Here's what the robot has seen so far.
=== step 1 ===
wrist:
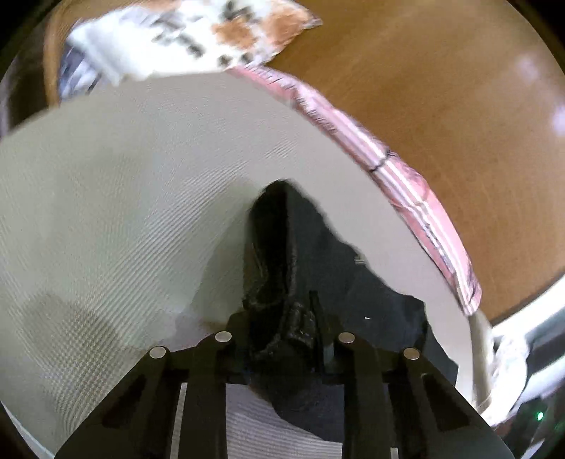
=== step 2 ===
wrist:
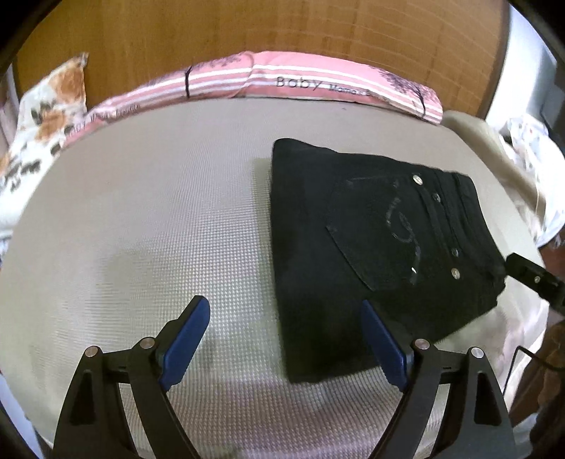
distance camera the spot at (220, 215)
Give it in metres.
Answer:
The camera sees the spot at (220, 215) at a depth of 0.222 m.
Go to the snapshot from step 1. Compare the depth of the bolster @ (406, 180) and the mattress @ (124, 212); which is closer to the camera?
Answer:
Checking the bolster @ (406, 180) against the mattress @ (124, 212), the one with less depth is the mattress.
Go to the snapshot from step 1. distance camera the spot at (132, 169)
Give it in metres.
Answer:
The spot at (132, 169) appears at a camera distance of 0.159 m.
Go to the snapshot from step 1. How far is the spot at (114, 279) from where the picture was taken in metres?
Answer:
The scene depth at the spot at (114, 279) is 0.114 m.
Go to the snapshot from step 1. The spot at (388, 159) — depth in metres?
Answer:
Relative to the camera, the spot at (388, 159) sits at a depth of 0.447 m.
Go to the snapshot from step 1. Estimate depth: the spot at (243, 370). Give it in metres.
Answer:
Along the camera's viewing axis, the spot at (243, 370) is 0.062 m out.
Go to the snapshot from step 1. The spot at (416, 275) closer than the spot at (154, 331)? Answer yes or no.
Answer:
no
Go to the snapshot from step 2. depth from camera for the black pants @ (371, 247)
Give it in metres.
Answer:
The camera is separated from the black pants @ (371, 247) by 0.172 m.
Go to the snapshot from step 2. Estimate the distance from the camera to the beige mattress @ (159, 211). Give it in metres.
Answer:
The z-distance from the camera to the beige mattress @ (159, 211) is 0.220 m.
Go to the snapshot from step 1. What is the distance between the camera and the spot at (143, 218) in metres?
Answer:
From the lens, the spot at (143, 218) is about 0.148 m away.
